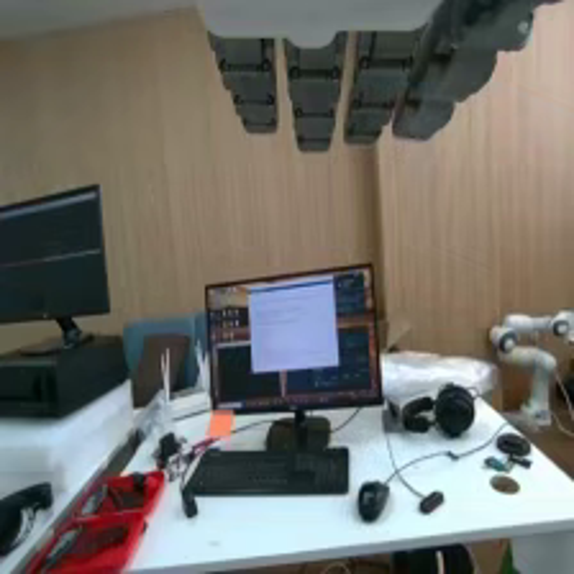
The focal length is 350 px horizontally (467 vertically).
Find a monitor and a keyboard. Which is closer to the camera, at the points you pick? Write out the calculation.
Monitor: pixel (295, 344), depth: about 107.0 cm
Keyboard: pixel (219, 472), depth: about 96.0 cm
Comparison: 96.0 < 107.0
Closer to the camera: keyboard
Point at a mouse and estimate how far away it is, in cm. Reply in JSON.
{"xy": [372, 498], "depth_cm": 77.5}
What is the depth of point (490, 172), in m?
2.43
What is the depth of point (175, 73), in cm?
274.9
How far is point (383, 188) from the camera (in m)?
2.45
